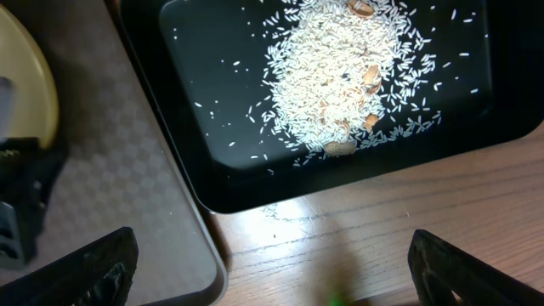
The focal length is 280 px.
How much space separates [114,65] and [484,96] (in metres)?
0.321

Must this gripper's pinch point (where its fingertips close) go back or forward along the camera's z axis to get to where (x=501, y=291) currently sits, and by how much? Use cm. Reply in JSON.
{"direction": "back", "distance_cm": 3.6}

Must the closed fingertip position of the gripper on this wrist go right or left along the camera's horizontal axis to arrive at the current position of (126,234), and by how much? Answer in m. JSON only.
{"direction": "left", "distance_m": 0.047}

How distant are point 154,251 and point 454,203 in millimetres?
314

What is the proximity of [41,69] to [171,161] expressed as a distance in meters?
0.135

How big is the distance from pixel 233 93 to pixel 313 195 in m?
0.125

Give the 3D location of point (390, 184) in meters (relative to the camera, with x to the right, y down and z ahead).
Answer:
(0.117, 0.031, 0.265)

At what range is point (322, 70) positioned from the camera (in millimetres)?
229

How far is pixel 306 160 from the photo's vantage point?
25.9cm

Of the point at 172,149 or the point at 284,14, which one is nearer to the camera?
the point at 284,14

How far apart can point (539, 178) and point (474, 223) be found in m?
0.068

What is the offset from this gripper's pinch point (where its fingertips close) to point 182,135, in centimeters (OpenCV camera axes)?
(-7.5, -4.9, 14.4)

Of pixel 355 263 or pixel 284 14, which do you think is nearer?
pixel 284 14

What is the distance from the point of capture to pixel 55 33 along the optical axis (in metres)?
0.234

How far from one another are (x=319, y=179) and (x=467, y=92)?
5.79 inches

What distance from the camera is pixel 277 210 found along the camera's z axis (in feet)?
0.919

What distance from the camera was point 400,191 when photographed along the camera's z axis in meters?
0.268

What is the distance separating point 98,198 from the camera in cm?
28.1

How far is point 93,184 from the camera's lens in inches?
10.87

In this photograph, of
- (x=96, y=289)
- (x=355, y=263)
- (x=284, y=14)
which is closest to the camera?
(x=96, y=289)

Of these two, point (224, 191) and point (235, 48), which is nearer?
point (235, 48)

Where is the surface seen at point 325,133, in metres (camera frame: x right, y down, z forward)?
(0.050, -0.017, 0.248)

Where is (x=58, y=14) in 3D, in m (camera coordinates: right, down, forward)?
(-0.177, -0.115, 0.229)

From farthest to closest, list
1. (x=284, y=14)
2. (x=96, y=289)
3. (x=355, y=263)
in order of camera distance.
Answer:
(x=355, y=263), (x=284, y=14), (x=96, y=289)

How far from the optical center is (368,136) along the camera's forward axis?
0.248 m

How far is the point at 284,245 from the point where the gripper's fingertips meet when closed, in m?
0.208

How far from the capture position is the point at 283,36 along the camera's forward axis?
8.89 inches
